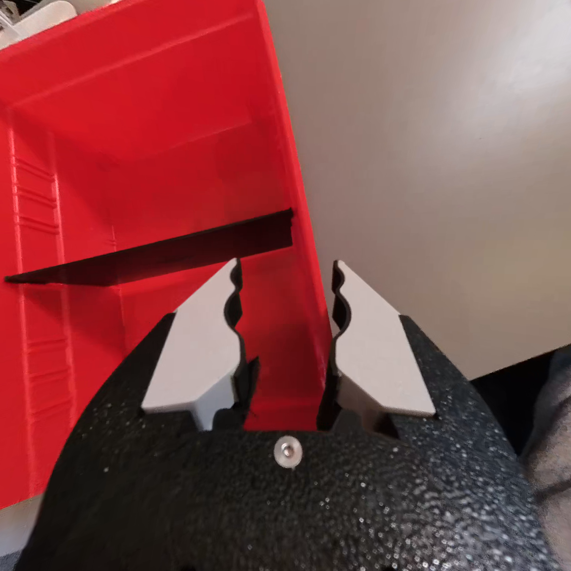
Input: Looking at this photo, is the black divider at (173, 250) farther from the camera than the red bin at (154, 139)?
Output: No.
Input: please estimate depth for the spot at (512, 167)
Round it.
Output: Around 19 centimetres.
Input: Work out how far the black divider at (173, 250) is from the pale table at (432, 185). Round it.
Output: Around 21 centimetres.
